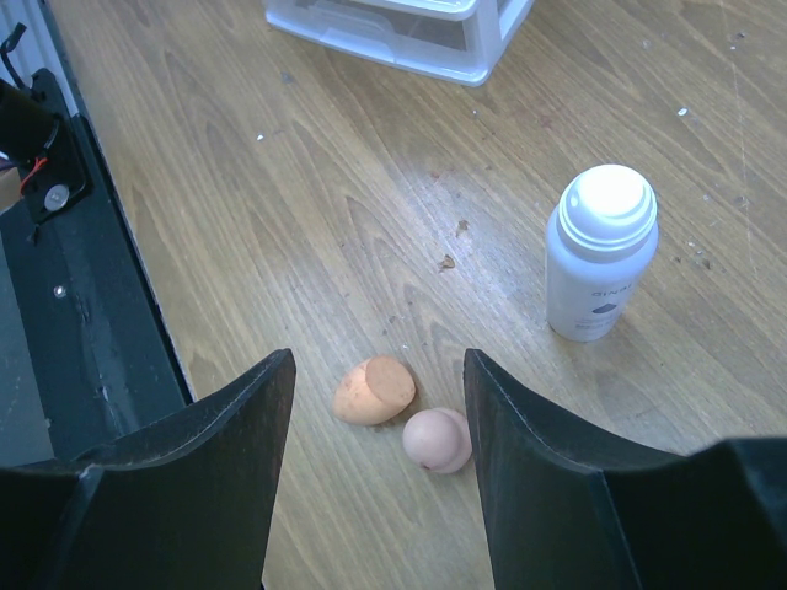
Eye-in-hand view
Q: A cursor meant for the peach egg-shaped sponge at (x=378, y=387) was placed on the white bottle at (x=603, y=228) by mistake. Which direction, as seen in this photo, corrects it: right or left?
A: left
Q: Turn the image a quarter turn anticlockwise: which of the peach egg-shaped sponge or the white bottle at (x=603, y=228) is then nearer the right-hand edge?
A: the peach egg-shaped sponge
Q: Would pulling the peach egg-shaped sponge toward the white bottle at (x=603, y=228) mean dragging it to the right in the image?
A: yes
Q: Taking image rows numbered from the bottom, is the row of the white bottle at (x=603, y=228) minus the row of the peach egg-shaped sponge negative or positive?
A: positive
